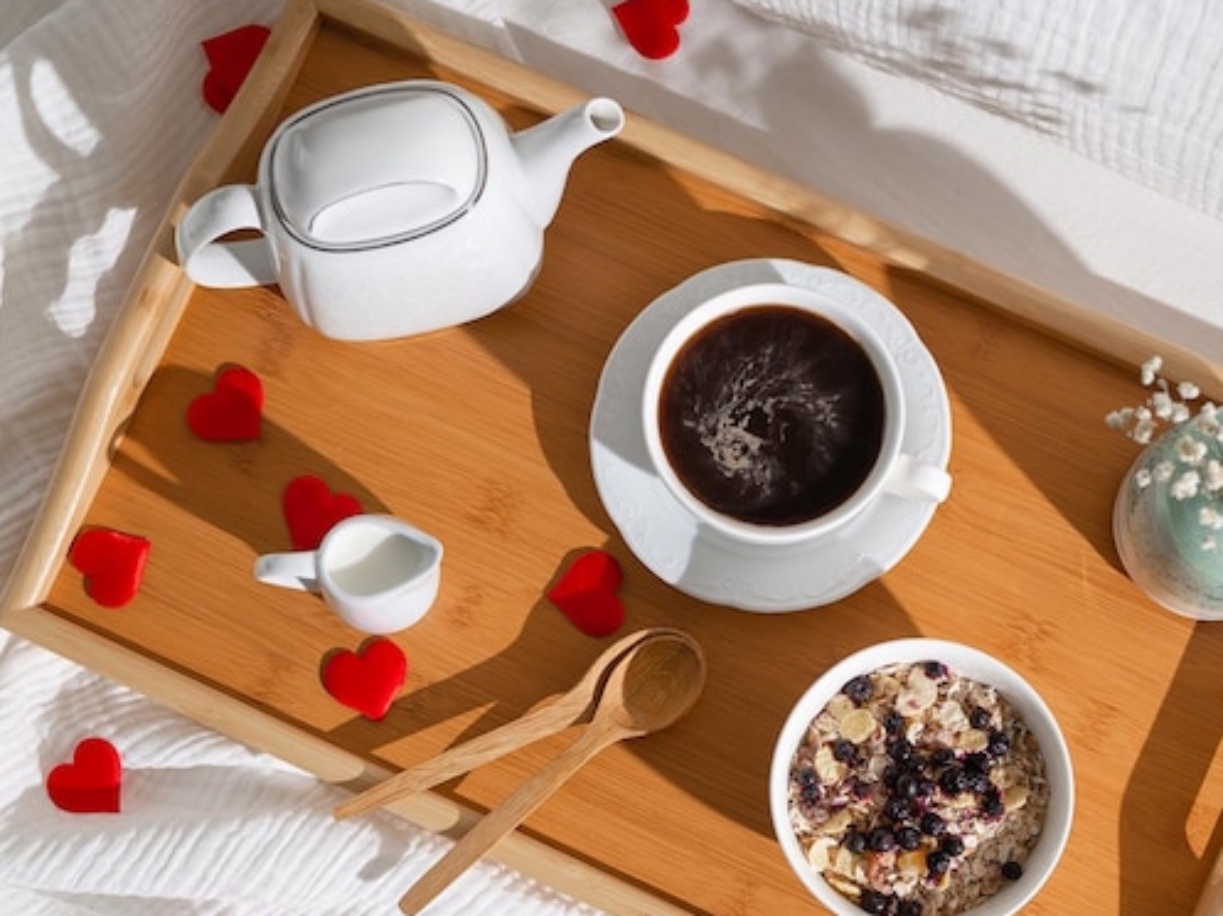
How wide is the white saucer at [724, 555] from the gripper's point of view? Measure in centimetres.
14.8 centimetres

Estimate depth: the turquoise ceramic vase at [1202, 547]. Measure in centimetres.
95.9 centimetres

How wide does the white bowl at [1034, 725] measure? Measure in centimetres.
12.1 centimetres

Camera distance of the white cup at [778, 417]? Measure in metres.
0.996 metres

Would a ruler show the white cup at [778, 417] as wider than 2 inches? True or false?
true

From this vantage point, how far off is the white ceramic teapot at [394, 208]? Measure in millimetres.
959 millimetres

